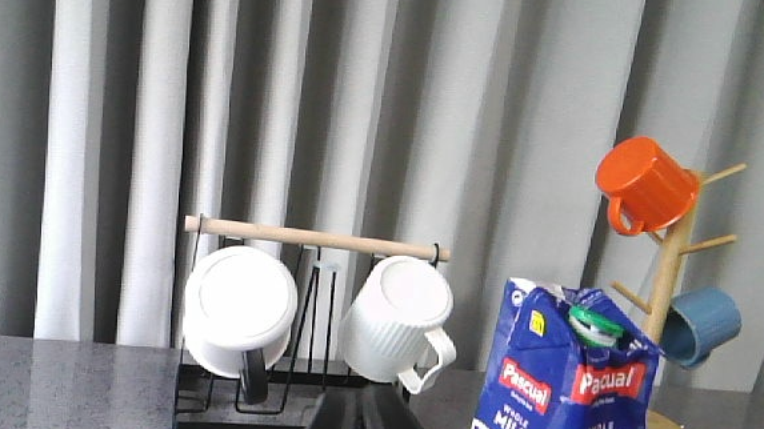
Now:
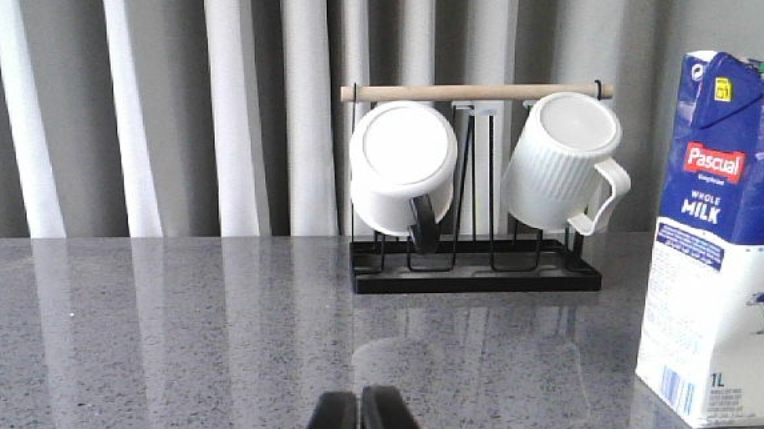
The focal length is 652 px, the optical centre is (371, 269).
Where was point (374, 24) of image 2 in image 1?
[232, 143]
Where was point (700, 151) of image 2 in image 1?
[514, 369]
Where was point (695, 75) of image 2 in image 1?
[515, 300]
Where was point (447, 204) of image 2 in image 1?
[282, 348]
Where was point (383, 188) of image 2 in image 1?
[216, 339]
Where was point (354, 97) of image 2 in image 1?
[199, 228]
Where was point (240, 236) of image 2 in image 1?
[56, 340]
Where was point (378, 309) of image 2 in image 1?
out of view
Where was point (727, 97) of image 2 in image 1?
[540, 331]
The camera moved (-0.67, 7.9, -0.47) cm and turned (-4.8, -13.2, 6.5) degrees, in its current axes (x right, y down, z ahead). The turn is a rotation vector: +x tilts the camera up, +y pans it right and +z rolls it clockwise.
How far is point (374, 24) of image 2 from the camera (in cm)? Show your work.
In image 1: (232, 143)
Lens distortion: small
Without the rotation = (232, 143) rotated by (4.8, 13.2, -6.5) degrees = (367, 97)
Disparity in y = 97 - 24 = 73 px
Pixels from centre = 97 - 269 = -172 px
Depth = (focal length * move down - pixels from centre * move ahead) / disparity = (652 * 7.9 - (-172) * (-0.47)) / 73 = (5150.8 - 80.84) / 73 = 5069.96 / 73 = 69.5 cm
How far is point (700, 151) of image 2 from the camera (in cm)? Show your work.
In image 1: (514, 369)
Lens distortion: small
Without the rotation = (514, 369) rotated by (4.8, 13.2, -6.5) degrees = (689, 293)
Disparity in y = 293 - 151 = 142 px
Pixels from centre = 293 - 269 = 24 px
Depth = (focal length * move down - pixels from centre * move ahead) / disparity = (652 * 7.9 - 24 * (-0.47)) / 142 = (5150.8 - (-11.28)) / 142 = 5162.08 / 142 = 36.4 cm
